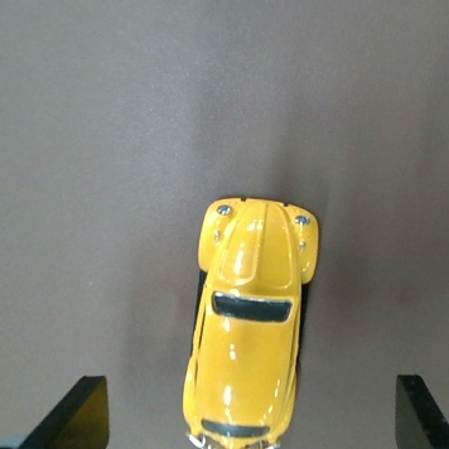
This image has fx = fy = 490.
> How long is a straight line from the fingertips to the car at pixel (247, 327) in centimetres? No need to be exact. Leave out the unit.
2
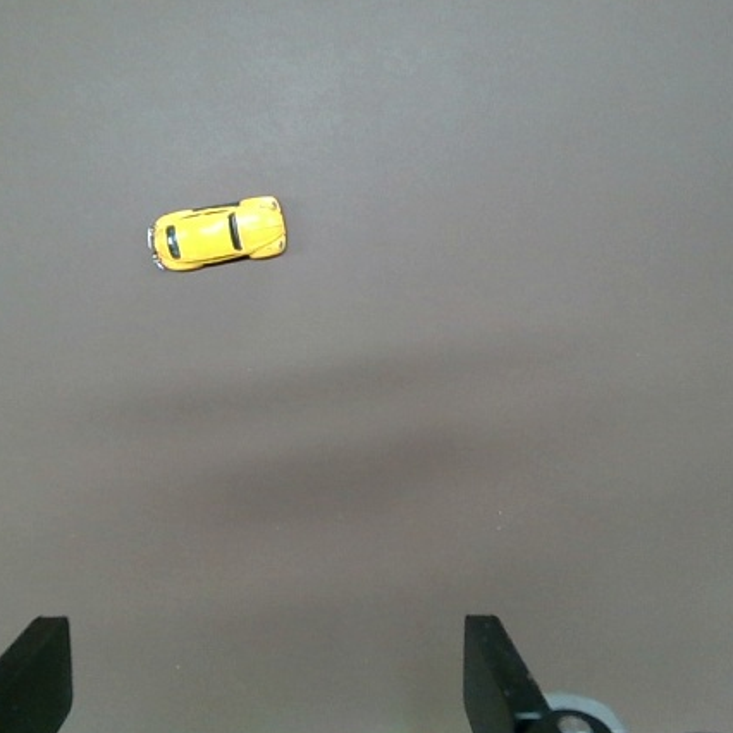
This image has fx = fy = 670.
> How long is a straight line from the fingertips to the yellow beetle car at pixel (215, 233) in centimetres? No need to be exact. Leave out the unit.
40
